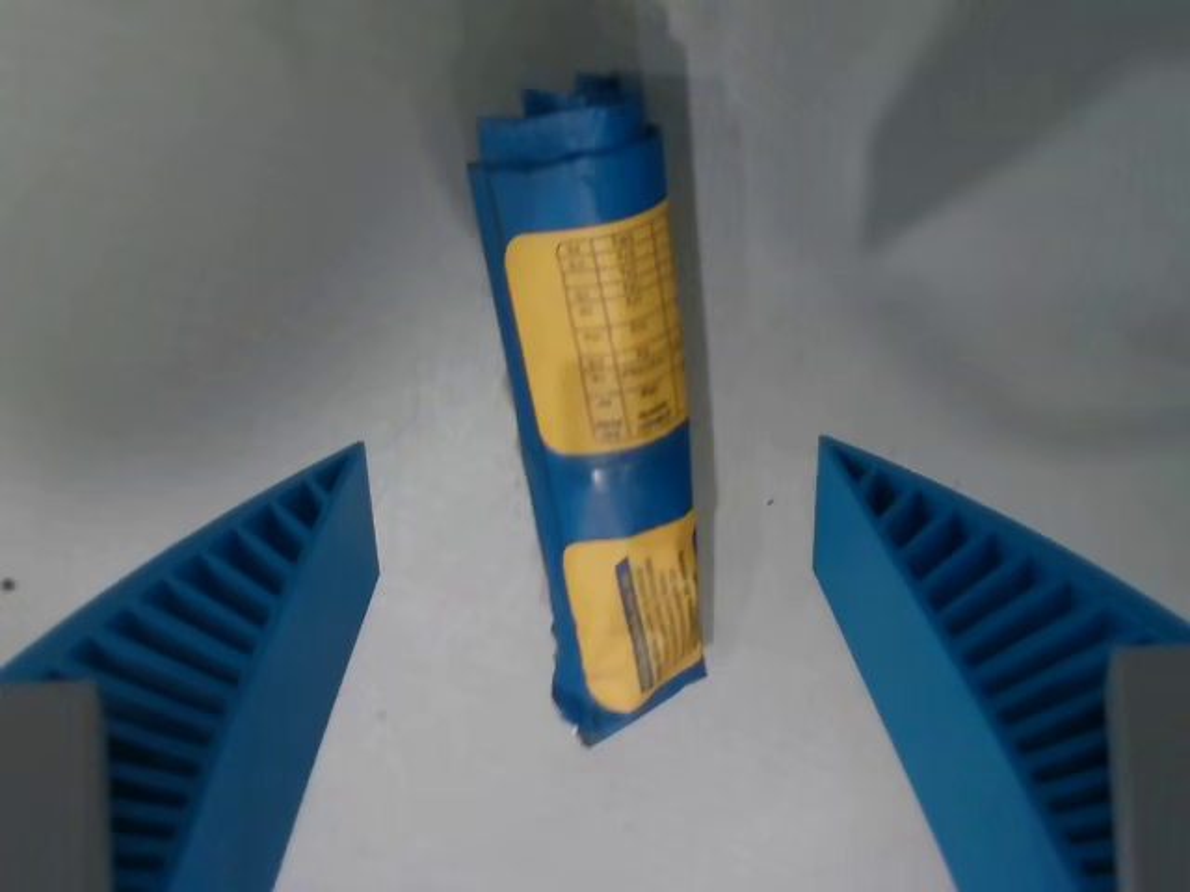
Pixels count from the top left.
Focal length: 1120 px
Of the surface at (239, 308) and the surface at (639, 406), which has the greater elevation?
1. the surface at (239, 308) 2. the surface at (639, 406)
2.
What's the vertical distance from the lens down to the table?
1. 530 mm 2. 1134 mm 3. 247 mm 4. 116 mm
3.
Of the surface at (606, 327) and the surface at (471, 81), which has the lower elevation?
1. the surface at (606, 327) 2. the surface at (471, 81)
2.
